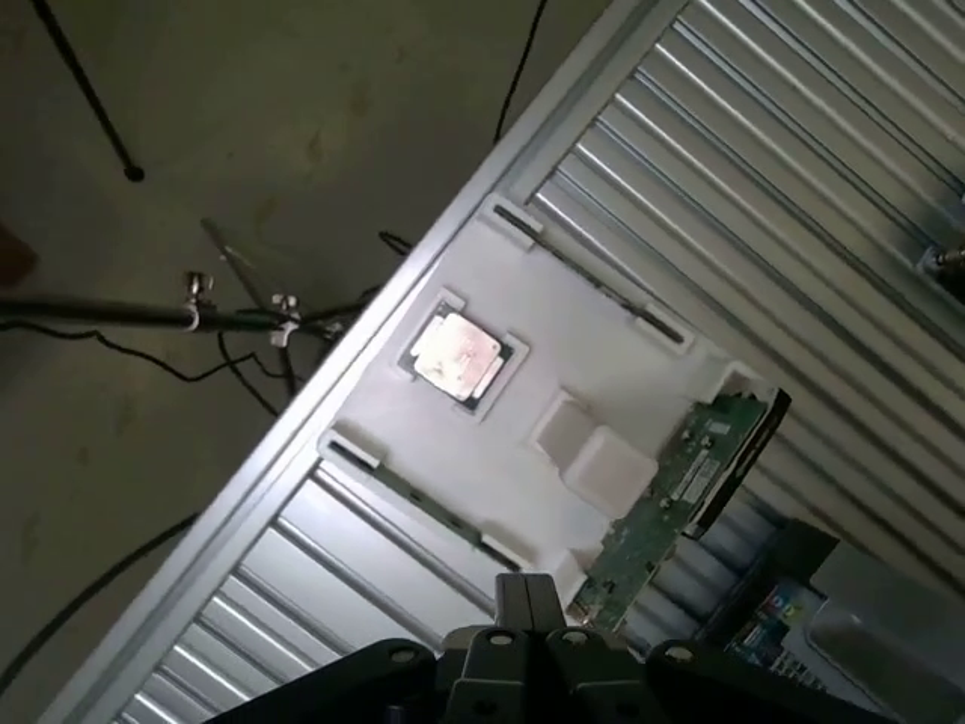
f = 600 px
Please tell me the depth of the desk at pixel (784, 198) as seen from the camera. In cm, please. Depth: 37.6 cm.
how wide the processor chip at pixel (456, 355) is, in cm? 5.1 cm
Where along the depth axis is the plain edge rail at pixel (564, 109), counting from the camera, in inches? About 14.5 in.
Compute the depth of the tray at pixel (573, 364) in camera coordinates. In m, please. About 0.364 m from the camera.
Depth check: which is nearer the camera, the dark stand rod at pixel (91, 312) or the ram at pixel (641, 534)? Going with the ram.
